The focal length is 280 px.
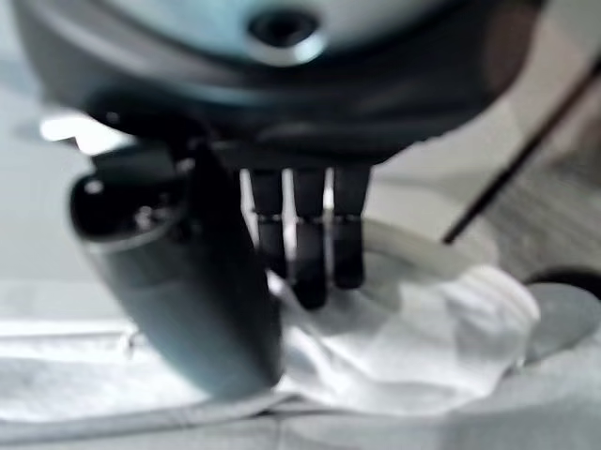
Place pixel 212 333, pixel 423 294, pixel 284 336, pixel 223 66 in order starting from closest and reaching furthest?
pixel 223 66, pixel 212 333, pixel 284 336, pixel 423 294

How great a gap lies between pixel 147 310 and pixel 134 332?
161mm

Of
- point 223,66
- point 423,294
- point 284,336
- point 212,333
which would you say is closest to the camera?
point 223,66

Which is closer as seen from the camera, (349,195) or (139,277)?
(139,277)

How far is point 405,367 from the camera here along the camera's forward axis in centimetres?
13.8

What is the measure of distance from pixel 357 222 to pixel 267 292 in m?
0.051

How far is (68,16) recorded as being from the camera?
0.038 meters

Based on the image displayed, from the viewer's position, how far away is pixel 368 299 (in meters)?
0.133

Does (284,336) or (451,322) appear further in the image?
(451,322)

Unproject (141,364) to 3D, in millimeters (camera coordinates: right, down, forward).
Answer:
(-112, 91, 200)

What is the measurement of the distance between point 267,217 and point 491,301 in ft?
0.367

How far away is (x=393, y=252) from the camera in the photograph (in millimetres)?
126

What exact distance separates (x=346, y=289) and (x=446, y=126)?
0.263 ft

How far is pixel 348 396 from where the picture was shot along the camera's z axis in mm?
138

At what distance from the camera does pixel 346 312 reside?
130 mm

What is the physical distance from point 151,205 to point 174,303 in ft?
0.070

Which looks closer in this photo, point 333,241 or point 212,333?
point 212,333

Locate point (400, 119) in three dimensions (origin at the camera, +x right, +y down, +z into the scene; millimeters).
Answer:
(19, -22, 53)

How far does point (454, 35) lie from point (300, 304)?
9.8 cm

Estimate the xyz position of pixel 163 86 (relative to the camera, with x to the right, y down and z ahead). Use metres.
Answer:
(-0.021, -0.023, 0.045)

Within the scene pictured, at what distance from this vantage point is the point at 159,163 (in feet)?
0.173

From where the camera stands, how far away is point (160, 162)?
0.053 m

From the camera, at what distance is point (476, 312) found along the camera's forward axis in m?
0.139
